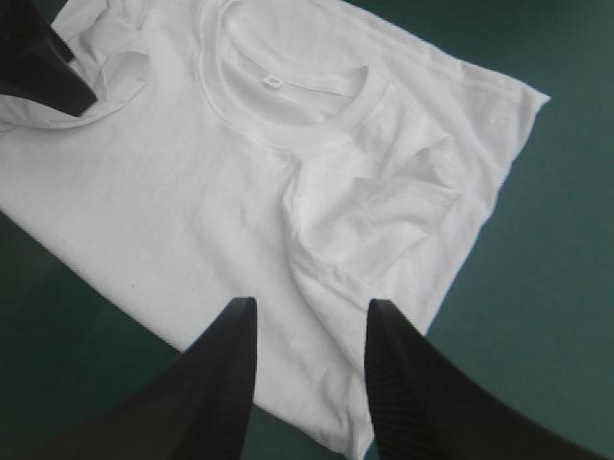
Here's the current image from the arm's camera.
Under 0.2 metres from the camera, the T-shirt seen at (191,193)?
no
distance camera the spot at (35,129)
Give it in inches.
16.8 inches
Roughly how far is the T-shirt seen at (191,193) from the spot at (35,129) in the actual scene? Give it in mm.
159 millimetres
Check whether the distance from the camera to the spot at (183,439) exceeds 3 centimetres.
yes
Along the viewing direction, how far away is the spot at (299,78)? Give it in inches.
16.5 inches
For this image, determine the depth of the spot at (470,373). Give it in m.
0.337 metres
